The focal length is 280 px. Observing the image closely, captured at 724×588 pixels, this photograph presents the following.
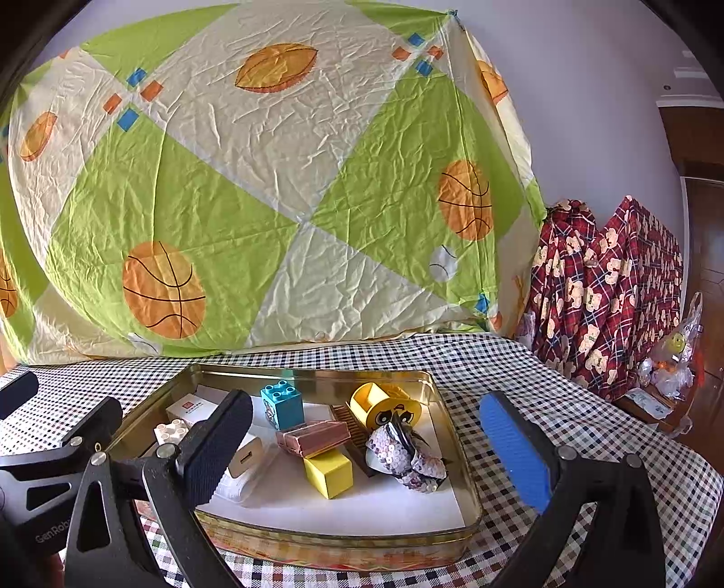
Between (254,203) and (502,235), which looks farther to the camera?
(502,235)

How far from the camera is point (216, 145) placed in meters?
0.330

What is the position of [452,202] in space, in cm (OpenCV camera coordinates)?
(16.3, -20.3, 47.4)

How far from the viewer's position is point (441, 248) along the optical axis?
1.601 ft

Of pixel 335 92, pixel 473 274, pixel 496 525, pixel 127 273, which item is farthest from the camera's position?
pixel 473 274

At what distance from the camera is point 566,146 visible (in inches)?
21.25

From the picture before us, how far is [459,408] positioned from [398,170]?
383 mm

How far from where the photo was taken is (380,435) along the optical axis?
0.641 ft

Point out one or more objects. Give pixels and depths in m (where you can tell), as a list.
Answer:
- brown bar (314, 437): 0.185 m
- yellow cube (330, 471): 0.172 m
- gold tin tray (461, 489): 0.160 m
- sequin pouch (402, 457): 0.174 m
- blue brick (282, 405): 0.249 m
- plastic bag (675, 357)

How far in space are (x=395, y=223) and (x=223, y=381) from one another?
0.357 m

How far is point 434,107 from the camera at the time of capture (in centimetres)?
42.1

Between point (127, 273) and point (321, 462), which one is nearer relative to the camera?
point (321, 462)

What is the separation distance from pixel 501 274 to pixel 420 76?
46.0 centimetres

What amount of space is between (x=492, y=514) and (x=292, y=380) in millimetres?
241

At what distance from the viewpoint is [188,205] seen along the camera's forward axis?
0.339 meters

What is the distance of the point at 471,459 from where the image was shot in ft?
0.718

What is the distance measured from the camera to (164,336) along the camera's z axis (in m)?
0.371

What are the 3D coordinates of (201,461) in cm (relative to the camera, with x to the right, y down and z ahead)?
(-4.8, 4.4, 6.3)
